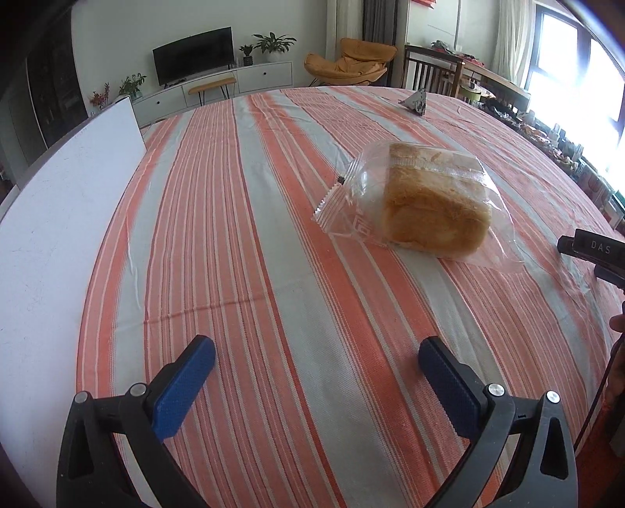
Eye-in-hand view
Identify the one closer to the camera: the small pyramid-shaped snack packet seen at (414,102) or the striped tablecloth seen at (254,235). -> striped tablecloth
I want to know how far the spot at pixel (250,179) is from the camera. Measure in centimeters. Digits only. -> 19.4
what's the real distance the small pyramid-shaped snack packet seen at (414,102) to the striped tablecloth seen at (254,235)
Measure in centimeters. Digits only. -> 37.7
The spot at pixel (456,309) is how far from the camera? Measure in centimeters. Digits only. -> 12.1
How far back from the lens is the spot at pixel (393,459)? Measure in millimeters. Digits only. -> 77
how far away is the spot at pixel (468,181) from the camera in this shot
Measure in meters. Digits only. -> 0.118
